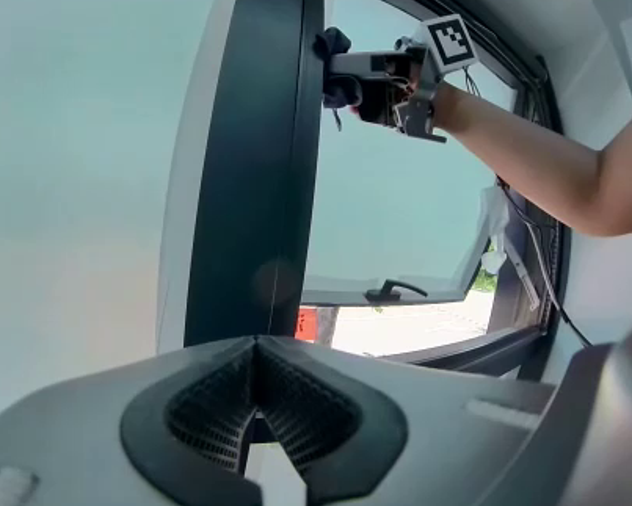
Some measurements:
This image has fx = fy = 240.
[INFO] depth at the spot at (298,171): 21.8 cm
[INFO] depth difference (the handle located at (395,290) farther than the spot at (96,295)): 44.5 cm
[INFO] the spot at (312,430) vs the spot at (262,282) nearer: the spot at (312,430)
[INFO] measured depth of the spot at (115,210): 27.0 cm
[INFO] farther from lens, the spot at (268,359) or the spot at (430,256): the spot at (430,256)
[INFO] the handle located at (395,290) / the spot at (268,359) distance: 68.4 cm
